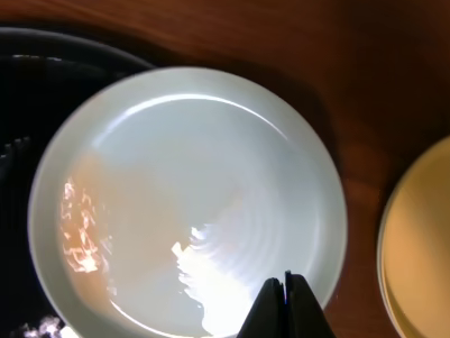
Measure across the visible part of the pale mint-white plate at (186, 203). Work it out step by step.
Real span ≈ 19.2 cm
Edge pixels: (47, 295), (317, 137)
Span in the image = √((317 - 47)² + (295 - 137)²) = 313 px
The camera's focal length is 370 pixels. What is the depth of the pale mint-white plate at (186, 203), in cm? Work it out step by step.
Distance = focal length · real span / span in the image = 370 · 19.2 / 313 = 22.7 cm
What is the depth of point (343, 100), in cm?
26.8
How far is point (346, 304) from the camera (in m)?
0.263
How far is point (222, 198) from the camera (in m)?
0.246
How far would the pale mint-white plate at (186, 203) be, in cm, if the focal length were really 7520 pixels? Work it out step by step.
Distance = focal length · real span / span in the image = 7520 · 19.2 / 313 = 461.3 cm
